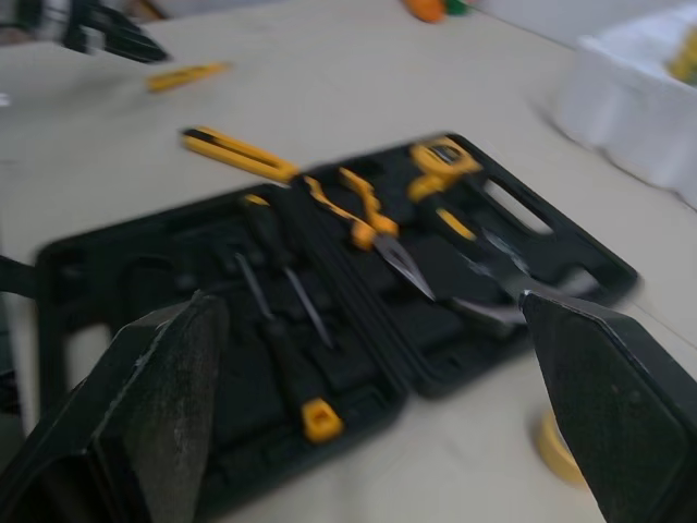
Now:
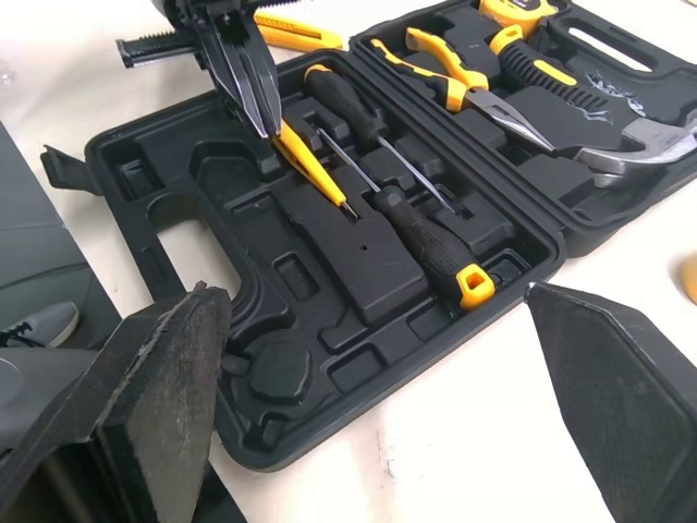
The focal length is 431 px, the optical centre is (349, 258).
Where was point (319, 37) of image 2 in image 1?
[276, 166]
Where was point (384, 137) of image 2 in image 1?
[293, 269]
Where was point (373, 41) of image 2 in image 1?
[305, 178]
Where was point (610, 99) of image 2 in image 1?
[498, 254]
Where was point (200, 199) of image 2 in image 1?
[116, 309]
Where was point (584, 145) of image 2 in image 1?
[458, 297]
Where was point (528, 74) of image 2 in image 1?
[434, 223]
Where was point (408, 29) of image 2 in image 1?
[341, 170]
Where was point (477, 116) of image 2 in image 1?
[376, 258]
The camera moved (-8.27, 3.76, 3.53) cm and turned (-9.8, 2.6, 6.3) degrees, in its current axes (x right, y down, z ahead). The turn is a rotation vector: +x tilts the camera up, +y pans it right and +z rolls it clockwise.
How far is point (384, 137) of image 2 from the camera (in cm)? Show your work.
Match in image 1: (293, 269)
Lens distortion: small
With the camera's turn undone = (293, 269) rotated by (9.8, -2.6, -6.3) degrees = (270, 202)
Parallax in x = 270 − 384 = -114 px
Pixels from centre = 270 − 349 = -79 px
Depth = (focal length × move right − pixels from centre × move ahead) ÷ parallax = (431 × (-8.27) − (-79) × 3.53) ÷ (-114) = (-3564.37 − (-278.87)) ÷ (-114) = -3285.5 ÷ (-114) = 28.8 cm
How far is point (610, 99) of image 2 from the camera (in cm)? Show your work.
Match in image 1: (498, 254)
Lens distortion: small
With the camera's turn undone = (498, 254) rotated by (9.8, -2.6, -6.3) degrees = (474, 165)
Parallax in x = 474 − 610 = -136 px
Pixels from centre = 474 − 349 = 125 px
Depth = (focal length × move right − pixels from centre × move ahead) ÷ parallax = (431 × (-8.27) − 125 × 3.53) ÷ (-136) = (-3564.37 − 441.25) ÷ (-136) = -4005.62 ÷ (-136) = 29.5 cm
